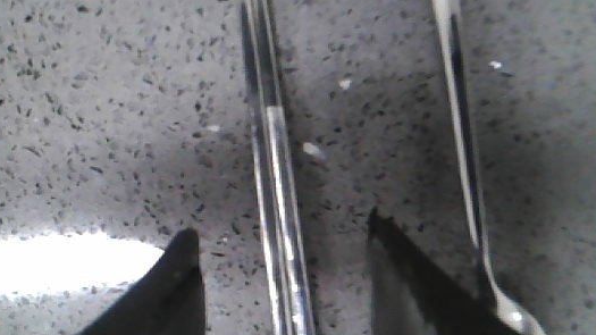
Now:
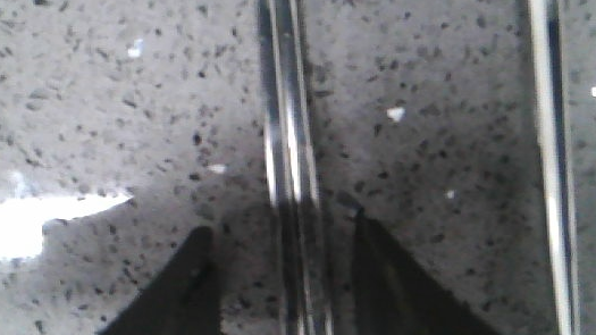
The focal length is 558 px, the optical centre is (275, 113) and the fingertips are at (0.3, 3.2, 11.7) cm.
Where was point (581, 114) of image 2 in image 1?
[483, 79]
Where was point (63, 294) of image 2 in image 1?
[99, 226]
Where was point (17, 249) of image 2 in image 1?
[63, 193]
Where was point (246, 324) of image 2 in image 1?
[238, 246]
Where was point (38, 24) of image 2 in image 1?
[80, 25]
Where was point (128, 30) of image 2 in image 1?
[146, 27]
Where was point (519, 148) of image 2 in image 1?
[437, 106]
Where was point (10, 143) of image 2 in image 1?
[60, 113]
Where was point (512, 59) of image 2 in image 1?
[428, 41]
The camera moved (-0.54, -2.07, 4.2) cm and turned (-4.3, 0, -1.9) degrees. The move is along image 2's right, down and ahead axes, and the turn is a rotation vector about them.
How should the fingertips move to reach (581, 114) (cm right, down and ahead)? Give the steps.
Same point in image 1: (483, 79)
Lens distortion: small
Without the rotation = (483, 79) rotated by (4.3, 0, 1.9) degrees = (486, 44)
Disparity in x = 486 - 581 = -95 px
Pixels from centre = 486 - 275 = 211 px
Depth = (focal length × move right - pixels from centre × move ahead) / disparity = (558 × (-0.54) - 211 × 4.2) / (-95) = (-301.32 - 886.2) / (-95) = -1187.52 / (-95) = 12.5 cm
Right of the camera = (x - centre x) × depth / focal length = (581 - 275) × 12.5 / 558 = 6.9 cm
Down from the camera = (y - centre y) × depth / focal length = (114 - 113) × 12.5 / 558 = 0.0 cm
Offset = (right, down, depth) - fingertips = (6.9, 0.0, 12.5) - (0.3, 3.2, 11.7) = (6.6, -3.2, 0.8) cm
Would the fingertips close on that exact spot? no
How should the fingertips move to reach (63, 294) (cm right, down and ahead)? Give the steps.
Same point in image 1: (99, 226)
Lens distortion: small
Without the rotation = (99, 226) rotated by (4.3, 0, 1.9) degrees = (98, 177)
Disparity in y = 177 - 294 = -117 px
Pixels from centre = 177 - 113 = 64 px
Depth = (focal length × move down - pixels from centre × move ahead) / disparity = (558 × (-2.07) - 64 × 4.2) / (-117) = (-1155.06 - 268.8) / (-117) = -1423.86 / (-117) = 12.2 cm
Right of the camera = (x - centre x) × depth / focal length = (63 - 275) × 12.2 / 558 = -4.6 cm
Down from the camera = (y - centre y) × depth / focal length = (294 - 113) × 12.2 / 558 = 4.0 cm
Offset = (right, down, depth) - fingertips = (-4.6, 4.0, 12.2) - (0.3, 3.2, 11.7) = (-4.9, 0.8, 0.5) cm
Would the fingertips close on that exact spot? maybe
